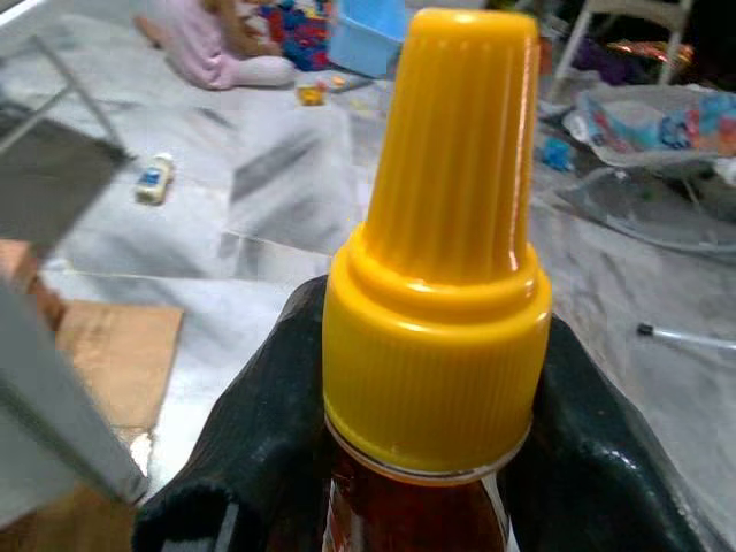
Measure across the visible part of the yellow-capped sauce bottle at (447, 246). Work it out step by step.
Actual span ≈ 2.5 cm
Edges: (350, 237), (536, 256)
Span in pixels = sqrt((536 - 350)^2 + (256 - 237)^2) = 187 px
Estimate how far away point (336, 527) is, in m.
0.07
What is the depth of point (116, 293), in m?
0.90
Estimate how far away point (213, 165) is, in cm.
116.5
